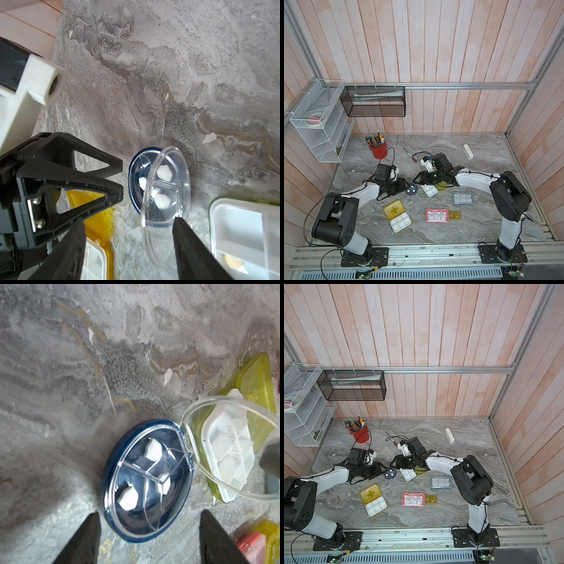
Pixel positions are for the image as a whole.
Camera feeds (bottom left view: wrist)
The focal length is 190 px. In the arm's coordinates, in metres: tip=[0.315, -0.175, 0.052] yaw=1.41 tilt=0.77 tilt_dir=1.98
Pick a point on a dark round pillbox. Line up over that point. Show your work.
Dark round pillbox: at (144, 480)
Going straight down, the gripper lands at: (119, 495)
Error right in the picture ~ 0.018 m
Error up in the picture ~ 0.004 m
Picture right, in the arm's axes = (cos(yaw), sin(yaw)) = (cos(1.41), sin(1.41)) = (0.160, 0.987)
Picture up, in the arm's axes = (-sin(yaw), cos(yaw)) = (-0.987, 0.160)
Move = error right * picture right + error up * picture up = 0.018 * (0.160, 0.987) + 0.004 * (-0.987, 0.160) = (-0.001, 0.018) m
Target = tip + move = (0.315, -0.175) + (-0.001, 0.018) = (0.314, -0.157) m
Length of the move = sqrt((-0.001)**2 + 0.018**2) = 0.018 m
Lined up already (within 0.02 m)? 0.018 < 0.02, so yes
